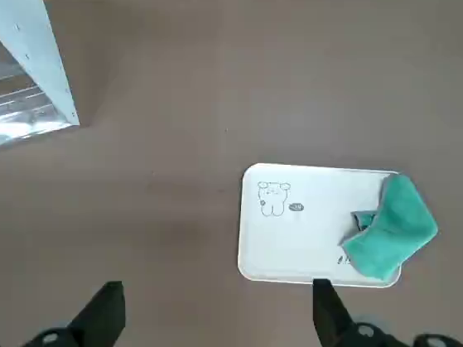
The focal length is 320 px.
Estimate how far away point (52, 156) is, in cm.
59.3
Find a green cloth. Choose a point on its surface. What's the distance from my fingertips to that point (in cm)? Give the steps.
Where the fingertips would meet: at (221, 281), depth ≈ 15.6 cm
Green cloth: at (393, 228), depth ≈ 56.9 cm
Ahead = object depth − fingertip depth = 56.9 − 15.6 = 41.3 cm
Right of the fingertips ≈ 28.4 cm
Down from the fingertips ≈ 5.2 cm
Total distance = √(ahead² + right² + down²) = √(41.3² + 28.4² + 5.2²) = 50.4 cm
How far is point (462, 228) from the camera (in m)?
0.601
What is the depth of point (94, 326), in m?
0.110
